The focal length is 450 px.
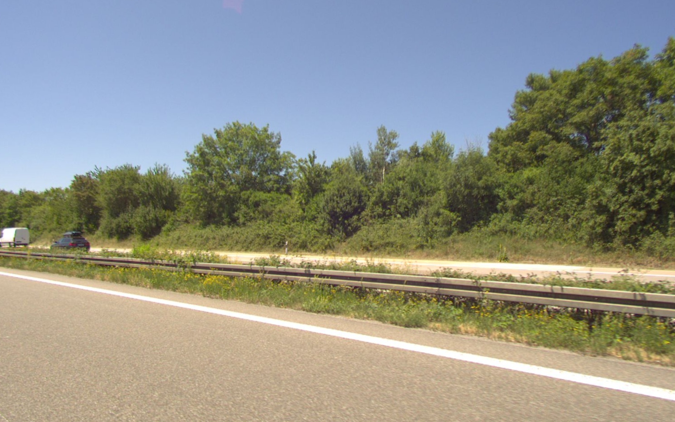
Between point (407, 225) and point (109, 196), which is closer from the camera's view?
point (407, 225)

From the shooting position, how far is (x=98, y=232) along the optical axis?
6930cm

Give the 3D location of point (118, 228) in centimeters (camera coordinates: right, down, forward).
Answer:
(-3059, 231, 6216)

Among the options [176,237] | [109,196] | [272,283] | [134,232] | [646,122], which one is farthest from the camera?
[109,196]

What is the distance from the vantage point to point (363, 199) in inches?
1539

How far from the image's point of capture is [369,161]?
4575cm

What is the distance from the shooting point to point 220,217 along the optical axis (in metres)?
52.9

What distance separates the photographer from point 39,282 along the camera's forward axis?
45.4 feet

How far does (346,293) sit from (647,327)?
5.40 meters

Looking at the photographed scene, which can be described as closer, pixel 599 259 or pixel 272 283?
pixel 272 283

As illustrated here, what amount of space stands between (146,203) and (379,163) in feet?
114

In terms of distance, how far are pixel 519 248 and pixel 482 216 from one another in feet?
13.7

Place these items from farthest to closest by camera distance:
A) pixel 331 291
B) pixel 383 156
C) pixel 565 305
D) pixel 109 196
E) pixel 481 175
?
pixel 109 196
pixel 383 156
pixel 481 175
pixel 331 291
pixel 565 305

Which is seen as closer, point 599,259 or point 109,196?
point 599,259

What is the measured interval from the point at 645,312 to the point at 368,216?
32.1 m

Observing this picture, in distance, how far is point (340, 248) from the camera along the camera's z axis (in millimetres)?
37325

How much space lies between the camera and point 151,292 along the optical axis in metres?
11.4

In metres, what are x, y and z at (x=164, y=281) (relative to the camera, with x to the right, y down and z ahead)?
(-5.08, 2.00, 12.95)

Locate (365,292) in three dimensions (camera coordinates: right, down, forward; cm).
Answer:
(59, 169, 961)

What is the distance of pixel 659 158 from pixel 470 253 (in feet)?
38.5

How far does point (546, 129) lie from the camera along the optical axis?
34.8 metres

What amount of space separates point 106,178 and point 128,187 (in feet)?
12.0

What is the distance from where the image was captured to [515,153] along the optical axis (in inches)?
1375
